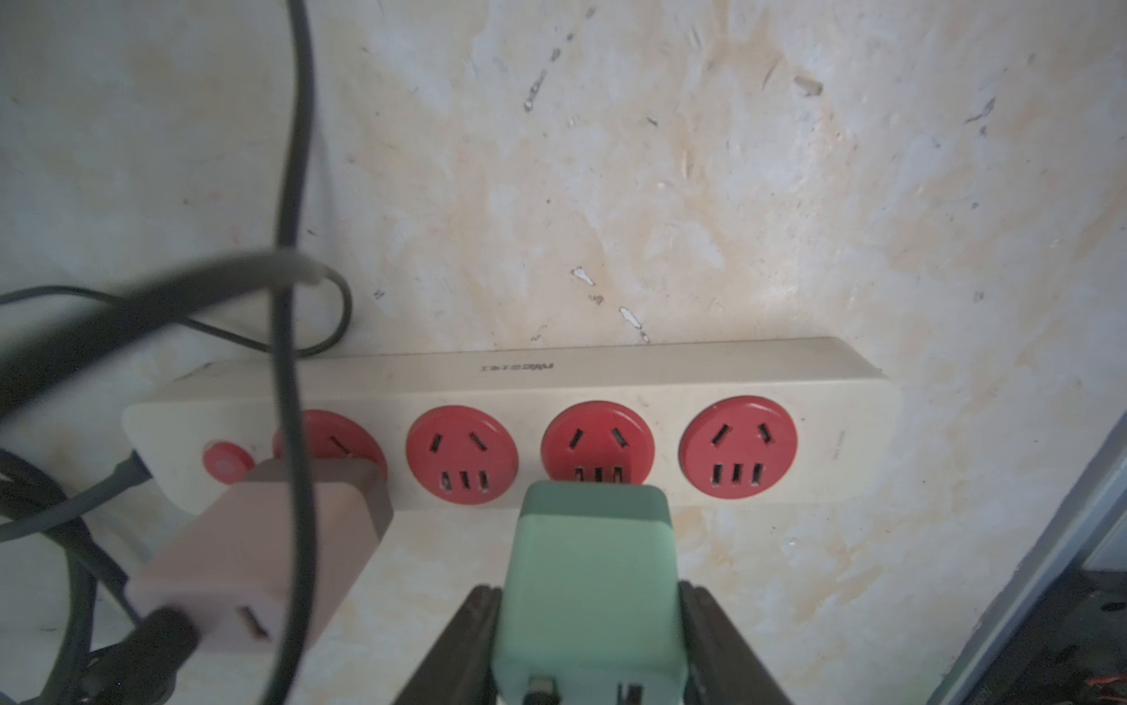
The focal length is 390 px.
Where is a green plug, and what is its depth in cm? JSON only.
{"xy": [589, 642], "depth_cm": 7.6}
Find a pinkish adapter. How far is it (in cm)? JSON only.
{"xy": [220, 571], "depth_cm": 9.3}
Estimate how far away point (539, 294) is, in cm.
13.4
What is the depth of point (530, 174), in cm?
11.9
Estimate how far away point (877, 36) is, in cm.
10.3
